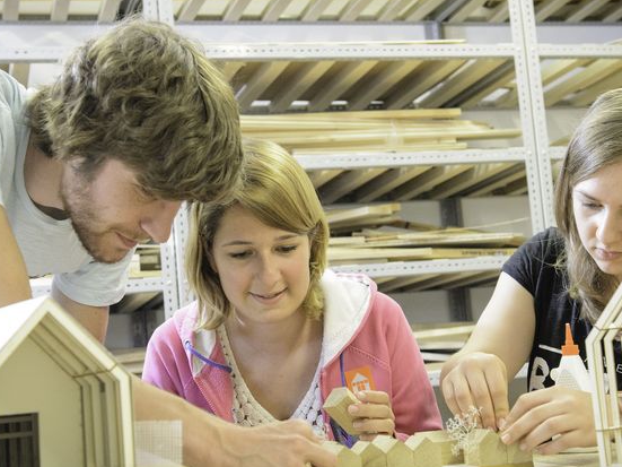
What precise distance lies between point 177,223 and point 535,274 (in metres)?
1.24

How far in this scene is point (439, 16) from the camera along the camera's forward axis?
399 cm

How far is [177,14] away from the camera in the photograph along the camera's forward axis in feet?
11.3

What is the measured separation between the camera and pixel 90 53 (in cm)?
145

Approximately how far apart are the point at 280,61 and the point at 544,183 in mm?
978

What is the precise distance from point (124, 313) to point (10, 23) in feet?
3.72

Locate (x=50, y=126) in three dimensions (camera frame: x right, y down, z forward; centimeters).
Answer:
(-39, -16, 144)

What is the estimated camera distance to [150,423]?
1.08 m

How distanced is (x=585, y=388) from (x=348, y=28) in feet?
8.60

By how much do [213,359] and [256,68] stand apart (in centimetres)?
161

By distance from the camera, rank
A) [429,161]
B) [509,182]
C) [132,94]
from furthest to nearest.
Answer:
[509,182]
[429,161]
[132,94]

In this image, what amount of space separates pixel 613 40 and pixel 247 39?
1.68 m

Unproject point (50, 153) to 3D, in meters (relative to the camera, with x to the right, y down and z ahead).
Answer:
(-0.40, -0.12, 1.50)

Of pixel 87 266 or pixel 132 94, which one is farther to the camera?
pixel 87 266

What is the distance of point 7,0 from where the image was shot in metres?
3.26

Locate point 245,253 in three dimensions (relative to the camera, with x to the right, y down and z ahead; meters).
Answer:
(-0.12, 0.04, 1.84)

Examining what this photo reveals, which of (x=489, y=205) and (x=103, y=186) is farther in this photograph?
(x=489, y=205)

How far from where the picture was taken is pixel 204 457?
112 centimetres

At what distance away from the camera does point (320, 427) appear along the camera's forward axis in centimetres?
177

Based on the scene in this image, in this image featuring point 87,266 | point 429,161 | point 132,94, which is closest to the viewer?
point 132,94

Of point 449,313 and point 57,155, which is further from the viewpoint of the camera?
point 449,313

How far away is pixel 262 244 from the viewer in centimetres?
181

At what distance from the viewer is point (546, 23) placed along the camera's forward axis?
419 centimetres
